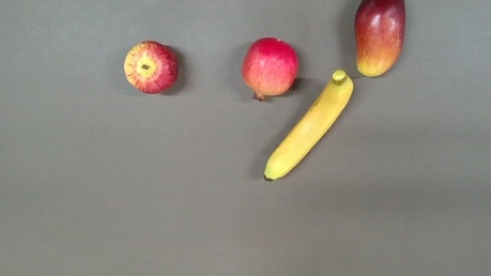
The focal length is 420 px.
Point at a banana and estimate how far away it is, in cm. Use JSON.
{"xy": [330, 104], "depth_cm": 56.9}
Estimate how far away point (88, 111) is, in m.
0.642
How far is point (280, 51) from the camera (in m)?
0.549
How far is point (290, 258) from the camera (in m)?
0.670
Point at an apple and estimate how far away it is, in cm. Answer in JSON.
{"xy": [151, 65], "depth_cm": 56.0}
